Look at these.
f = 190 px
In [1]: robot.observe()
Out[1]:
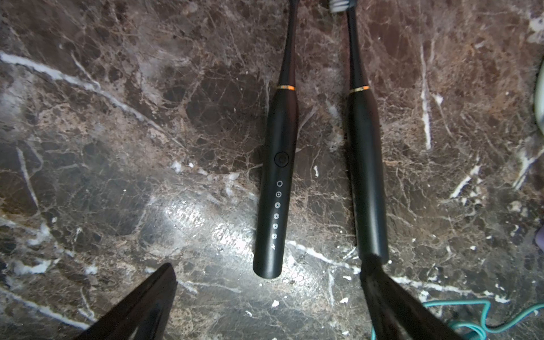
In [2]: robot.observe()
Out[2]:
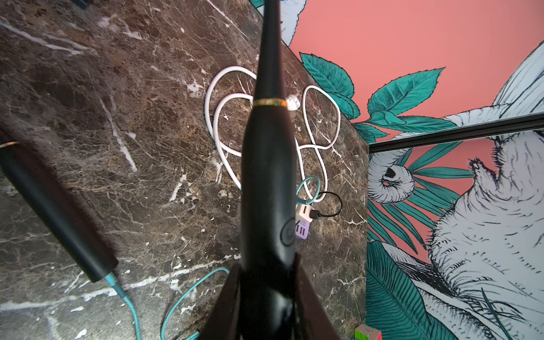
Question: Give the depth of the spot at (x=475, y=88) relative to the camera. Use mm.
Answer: 530 millimeters

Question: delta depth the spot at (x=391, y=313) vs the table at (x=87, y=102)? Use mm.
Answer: 422 millimeters

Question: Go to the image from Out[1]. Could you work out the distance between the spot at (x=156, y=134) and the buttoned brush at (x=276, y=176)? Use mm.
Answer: 96 millimeters

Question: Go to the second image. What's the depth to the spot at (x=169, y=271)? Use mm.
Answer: 246 millimeters

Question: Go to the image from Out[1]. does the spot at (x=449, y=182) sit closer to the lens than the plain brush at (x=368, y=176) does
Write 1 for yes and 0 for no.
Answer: 0

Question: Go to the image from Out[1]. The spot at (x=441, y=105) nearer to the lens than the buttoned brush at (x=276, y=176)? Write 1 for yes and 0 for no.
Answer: 0

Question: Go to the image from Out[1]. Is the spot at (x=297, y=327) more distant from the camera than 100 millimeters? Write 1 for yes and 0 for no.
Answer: 1

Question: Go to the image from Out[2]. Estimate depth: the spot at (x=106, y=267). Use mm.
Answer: 190 millimeters

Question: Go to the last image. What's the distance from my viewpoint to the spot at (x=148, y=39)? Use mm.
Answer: 258 millimeters

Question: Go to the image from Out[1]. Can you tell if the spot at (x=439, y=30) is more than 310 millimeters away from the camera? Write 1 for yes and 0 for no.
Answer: 0

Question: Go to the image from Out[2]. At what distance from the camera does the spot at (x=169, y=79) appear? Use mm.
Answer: 272 millimeters

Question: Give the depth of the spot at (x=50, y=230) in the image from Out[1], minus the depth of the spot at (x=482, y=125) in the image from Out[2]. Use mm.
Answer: -482 millimeters

